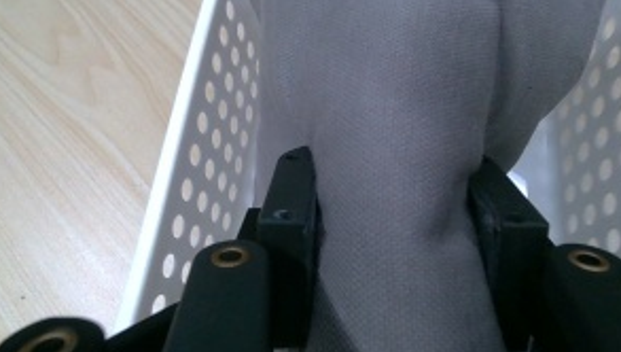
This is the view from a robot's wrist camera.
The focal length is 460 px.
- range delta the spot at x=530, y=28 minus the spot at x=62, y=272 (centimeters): -15.9
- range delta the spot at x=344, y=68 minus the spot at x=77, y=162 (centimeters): -17.8
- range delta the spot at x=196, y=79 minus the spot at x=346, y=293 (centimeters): 10.2
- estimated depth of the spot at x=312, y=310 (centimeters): 7.9
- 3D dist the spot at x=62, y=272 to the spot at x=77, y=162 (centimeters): 6.0
